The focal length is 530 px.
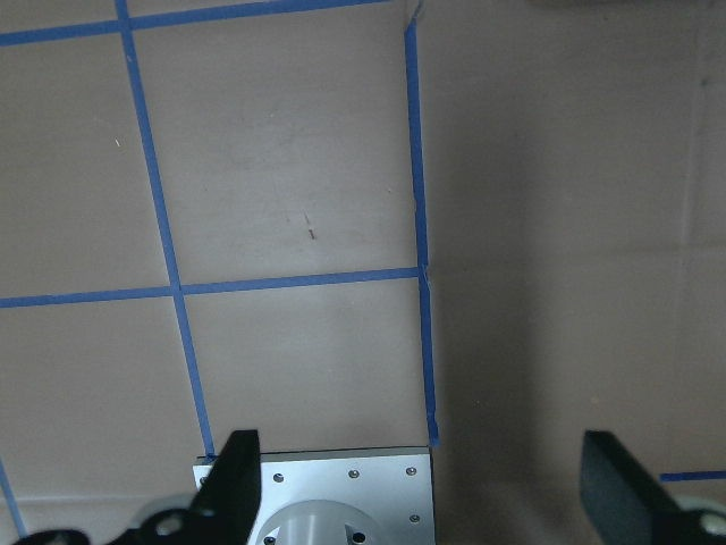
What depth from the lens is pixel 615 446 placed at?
12.6 cm

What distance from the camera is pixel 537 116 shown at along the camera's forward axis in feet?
1.517

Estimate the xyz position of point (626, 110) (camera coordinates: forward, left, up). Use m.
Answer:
(0.458, -0.220, 0.139)

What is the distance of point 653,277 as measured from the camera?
0.503 metres

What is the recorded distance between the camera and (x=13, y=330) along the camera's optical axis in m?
0.543

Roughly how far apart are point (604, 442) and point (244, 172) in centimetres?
41.7

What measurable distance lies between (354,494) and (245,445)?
487mm

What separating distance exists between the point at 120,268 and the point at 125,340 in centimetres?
7.7

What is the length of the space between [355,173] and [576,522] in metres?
0.455

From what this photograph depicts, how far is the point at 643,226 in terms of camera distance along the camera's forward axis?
48.8cm

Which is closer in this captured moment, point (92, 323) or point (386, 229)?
point (386, 229)

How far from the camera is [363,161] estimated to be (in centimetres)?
47.9

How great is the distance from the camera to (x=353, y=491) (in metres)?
0.572

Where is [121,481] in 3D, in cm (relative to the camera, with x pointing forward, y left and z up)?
(59.7, 28.3, -23.7)

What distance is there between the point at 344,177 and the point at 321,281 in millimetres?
102

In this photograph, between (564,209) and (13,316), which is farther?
(13,316)

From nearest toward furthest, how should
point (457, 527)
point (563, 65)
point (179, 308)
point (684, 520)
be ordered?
1. point (684, 520)
2. point (563, 65)
3. point (179, 308)
4. point (457, 527)

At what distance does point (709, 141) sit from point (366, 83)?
30.4cm

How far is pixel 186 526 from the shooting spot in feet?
0.319

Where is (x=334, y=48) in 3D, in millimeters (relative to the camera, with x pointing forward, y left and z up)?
(450, 33, 190)

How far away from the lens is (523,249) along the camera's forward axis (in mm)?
499

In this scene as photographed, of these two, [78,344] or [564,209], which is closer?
[564,209]

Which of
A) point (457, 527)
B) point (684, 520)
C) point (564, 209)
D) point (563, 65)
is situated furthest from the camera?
point (457, 527)
